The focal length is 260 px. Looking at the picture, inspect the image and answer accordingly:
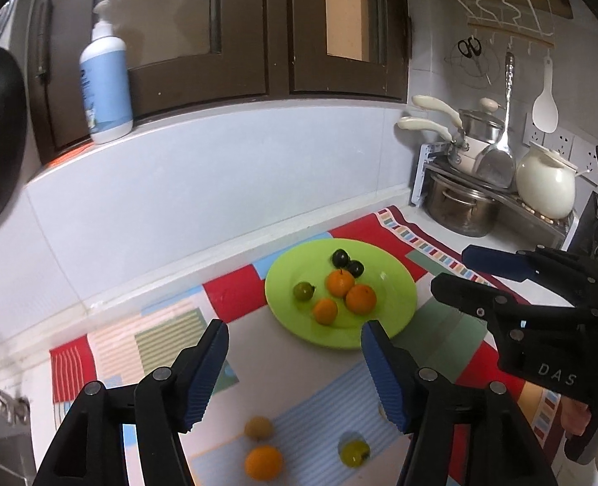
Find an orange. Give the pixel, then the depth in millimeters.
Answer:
[263, 463], 155 millimeters

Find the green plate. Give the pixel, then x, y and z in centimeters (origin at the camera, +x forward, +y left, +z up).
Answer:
(398, 309), at (31.7, -13.4, -8.7)

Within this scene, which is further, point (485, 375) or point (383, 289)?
point (383, 289)

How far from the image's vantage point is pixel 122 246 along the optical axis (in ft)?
0.90

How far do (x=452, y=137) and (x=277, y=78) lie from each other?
1.296 ft

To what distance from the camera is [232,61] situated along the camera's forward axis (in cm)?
30.0

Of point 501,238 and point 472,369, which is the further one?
point 501,238

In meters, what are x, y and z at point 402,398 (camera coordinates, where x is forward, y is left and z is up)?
(0.063, -0.032, -0.046)

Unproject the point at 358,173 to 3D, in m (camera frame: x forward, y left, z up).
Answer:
(0.471, -0.114, 0.134)

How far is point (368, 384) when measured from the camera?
245 millimetres

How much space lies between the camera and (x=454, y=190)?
1.501ft

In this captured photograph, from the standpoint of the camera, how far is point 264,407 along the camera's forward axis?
22.5cm

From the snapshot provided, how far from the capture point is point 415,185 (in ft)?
1.83

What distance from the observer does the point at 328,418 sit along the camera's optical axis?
8.43 inches

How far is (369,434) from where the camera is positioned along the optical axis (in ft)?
0.64

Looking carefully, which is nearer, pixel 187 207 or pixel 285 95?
pixel 187 207

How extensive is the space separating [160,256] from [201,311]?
96mm

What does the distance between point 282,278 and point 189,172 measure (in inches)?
7.64

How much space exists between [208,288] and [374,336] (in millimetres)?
303
